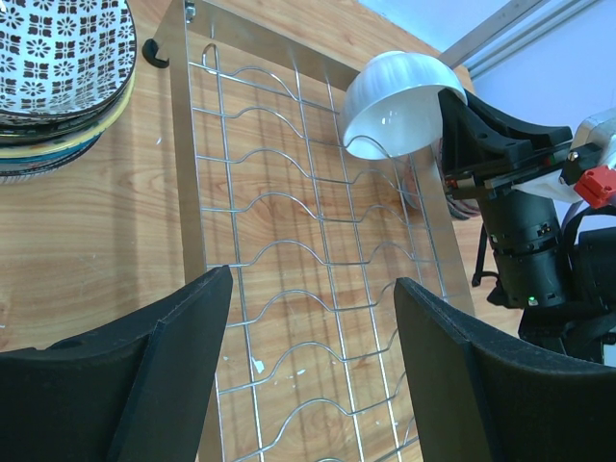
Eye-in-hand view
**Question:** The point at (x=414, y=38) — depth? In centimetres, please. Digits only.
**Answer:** 67.2

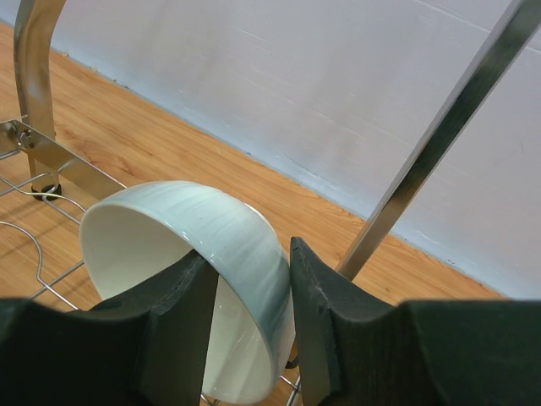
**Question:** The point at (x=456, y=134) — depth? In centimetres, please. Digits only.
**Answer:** 12.9

